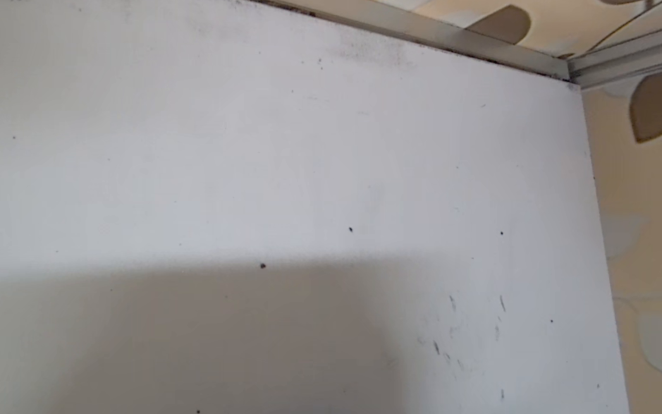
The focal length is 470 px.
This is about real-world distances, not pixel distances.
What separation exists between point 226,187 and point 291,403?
0.388 ft

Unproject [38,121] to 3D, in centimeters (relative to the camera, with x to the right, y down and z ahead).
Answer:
(-12.7, -3.5, 18.1)

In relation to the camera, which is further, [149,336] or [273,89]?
[273,89]

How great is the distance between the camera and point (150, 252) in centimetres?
21.4

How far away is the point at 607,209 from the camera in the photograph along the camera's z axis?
26.31 inches

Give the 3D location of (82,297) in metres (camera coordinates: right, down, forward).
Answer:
(-0.108, 0.038, 0.187)

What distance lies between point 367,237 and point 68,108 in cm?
20.7

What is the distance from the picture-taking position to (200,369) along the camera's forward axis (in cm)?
22.8

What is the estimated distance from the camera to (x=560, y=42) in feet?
1.905

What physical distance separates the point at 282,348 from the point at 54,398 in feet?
0.413

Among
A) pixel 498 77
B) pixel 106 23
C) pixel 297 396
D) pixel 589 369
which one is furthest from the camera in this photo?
pixel 589 369

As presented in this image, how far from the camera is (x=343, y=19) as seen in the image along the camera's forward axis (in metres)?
0.357

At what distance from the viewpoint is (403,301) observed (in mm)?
353

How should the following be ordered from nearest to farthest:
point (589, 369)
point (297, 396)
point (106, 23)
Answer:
point (106, 23) → point (297, 396) → point (589, 369)

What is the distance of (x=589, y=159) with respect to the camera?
0.614 meters

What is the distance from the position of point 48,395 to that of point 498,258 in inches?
14.66

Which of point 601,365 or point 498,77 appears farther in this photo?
point 601,365

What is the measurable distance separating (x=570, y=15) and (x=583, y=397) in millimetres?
333

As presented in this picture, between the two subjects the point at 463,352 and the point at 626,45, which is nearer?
the point at 463,352

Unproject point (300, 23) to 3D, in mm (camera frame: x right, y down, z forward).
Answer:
(-22, -111, 308)

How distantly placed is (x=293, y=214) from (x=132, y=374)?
0.417 feet

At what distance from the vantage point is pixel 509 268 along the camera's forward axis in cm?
46.3

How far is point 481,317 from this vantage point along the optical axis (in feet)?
1.384
